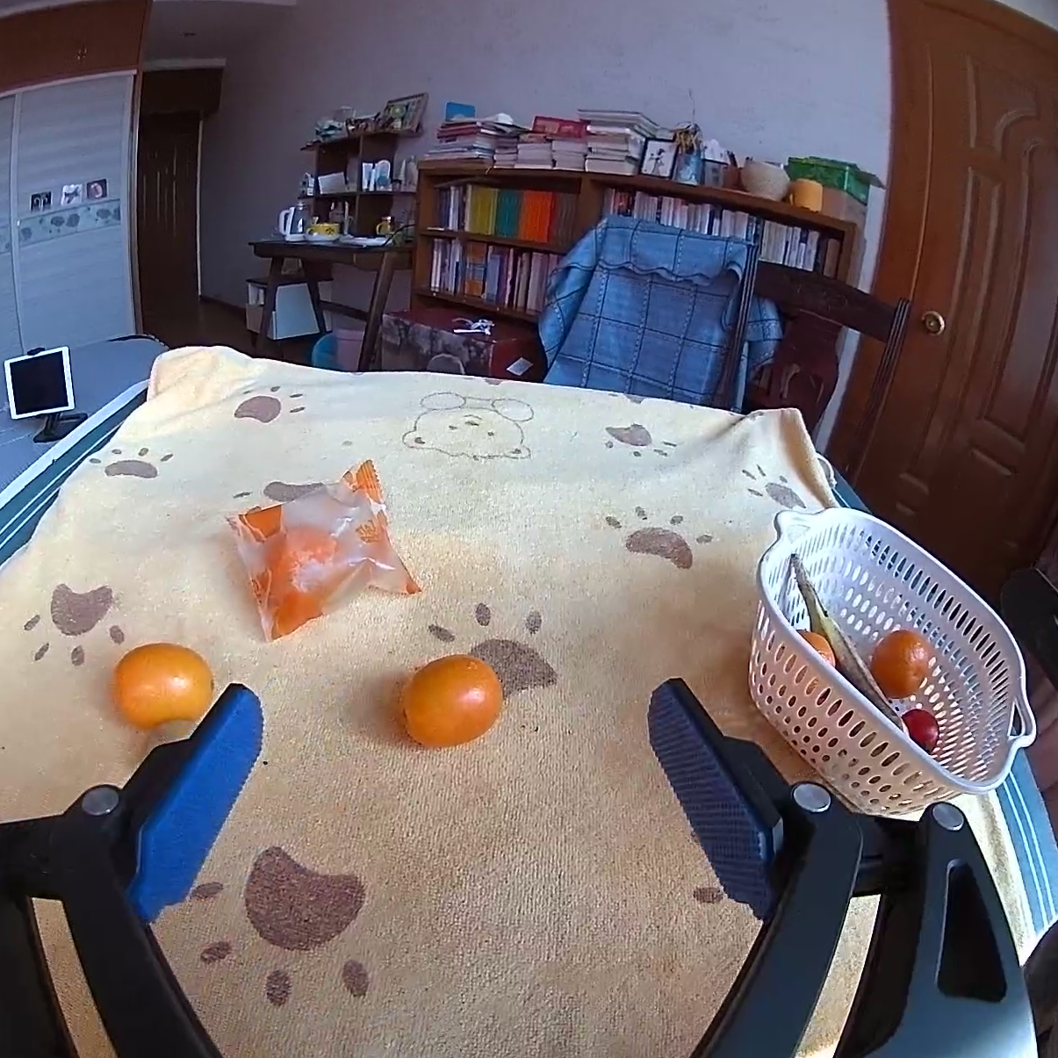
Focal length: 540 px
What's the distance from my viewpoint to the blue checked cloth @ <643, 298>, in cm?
124.4 centimetres
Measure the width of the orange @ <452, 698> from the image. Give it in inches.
1.6 inches
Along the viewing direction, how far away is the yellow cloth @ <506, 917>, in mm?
159 millimetres
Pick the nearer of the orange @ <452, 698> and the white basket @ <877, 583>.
the orange
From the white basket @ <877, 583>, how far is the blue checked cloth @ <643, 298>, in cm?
119.9 centimetres
